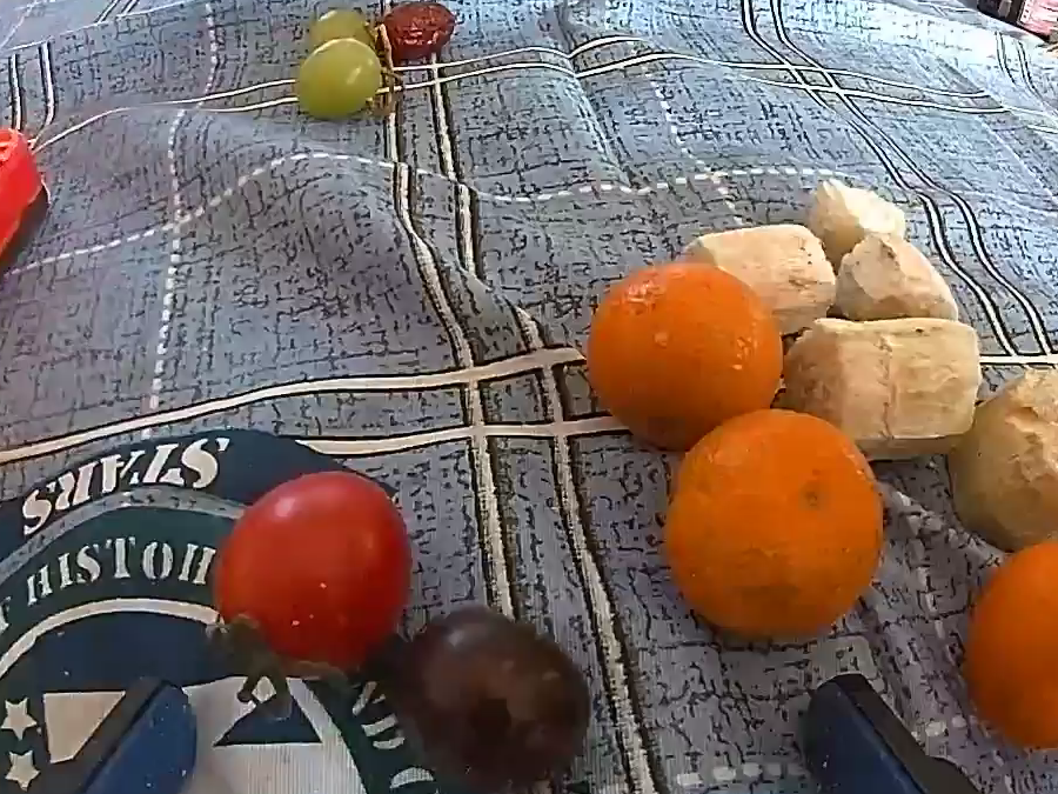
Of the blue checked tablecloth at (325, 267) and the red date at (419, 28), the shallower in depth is the blue checked tablecloth.
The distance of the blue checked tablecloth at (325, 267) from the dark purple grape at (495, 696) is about 0.11 meters.
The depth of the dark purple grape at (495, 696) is 0.09 meters.
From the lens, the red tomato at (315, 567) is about 0.10 meters away.
